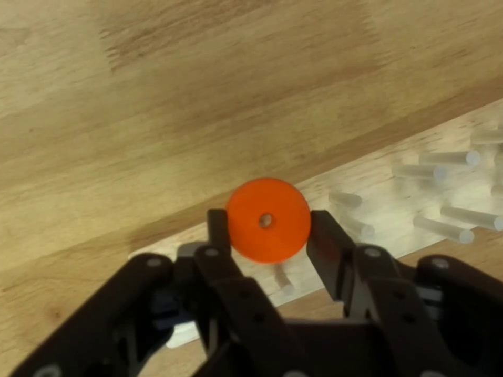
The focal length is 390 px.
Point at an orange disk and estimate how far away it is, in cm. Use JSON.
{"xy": [277, 231], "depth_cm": 15.9}
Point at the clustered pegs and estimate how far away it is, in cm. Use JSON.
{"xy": [474, 217], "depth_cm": 18.2}
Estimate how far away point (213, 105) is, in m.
0.200
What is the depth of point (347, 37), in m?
0.197
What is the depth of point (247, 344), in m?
0.078
